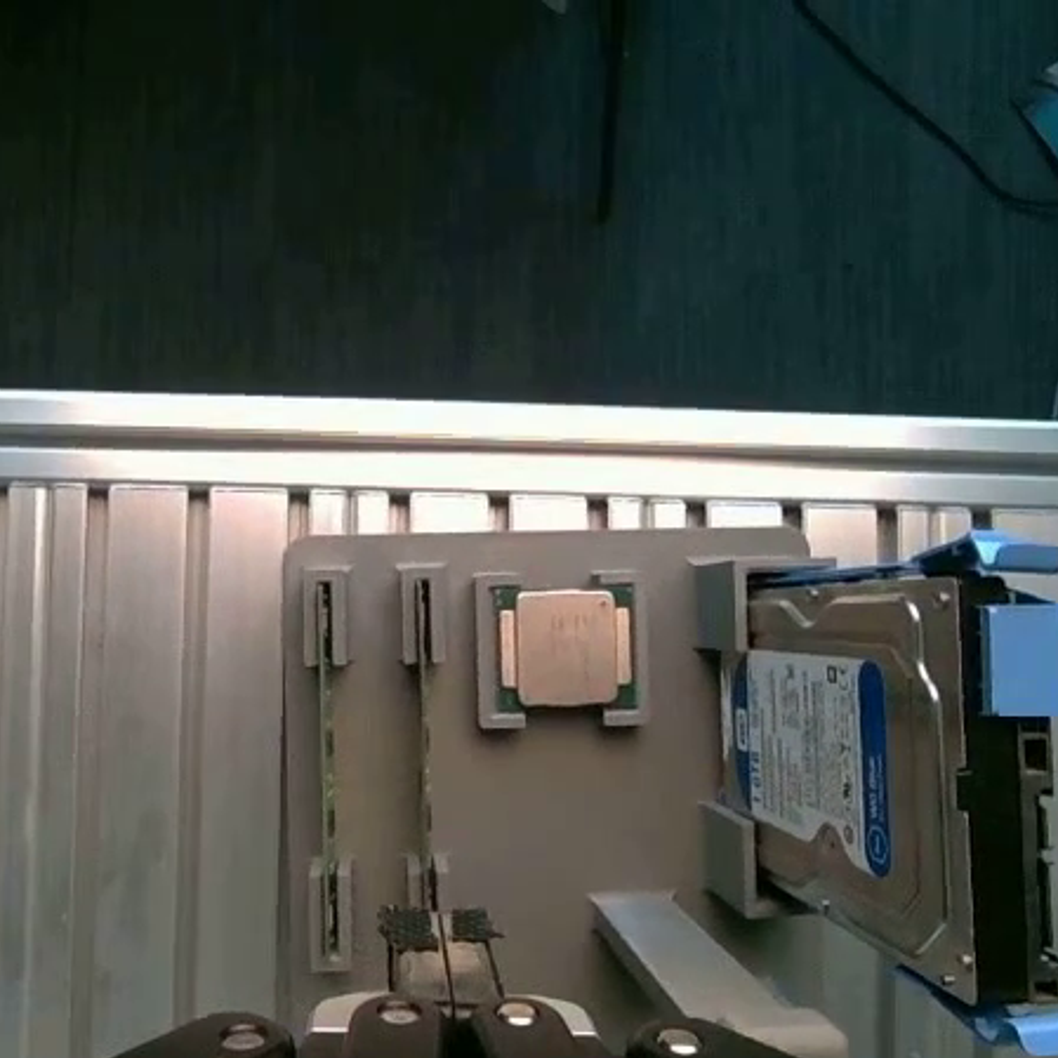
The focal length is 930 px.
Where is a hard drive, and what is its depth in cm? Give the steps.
Location: (884, 778)
Edges: (880, 576), (896, 962)
Size in the image = sqrt((896 - 880)^2 + (962 - 576)^2) = 386 px
Actual size ≈ 10.2 cm
Distance = focal length * actual size / size in the image = 930 * 10.2 / 386 = 24.6 cm
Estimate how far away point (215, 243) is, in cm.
122.4
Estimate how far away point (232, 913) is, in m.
0.36
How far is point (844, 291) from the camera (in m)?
1.27
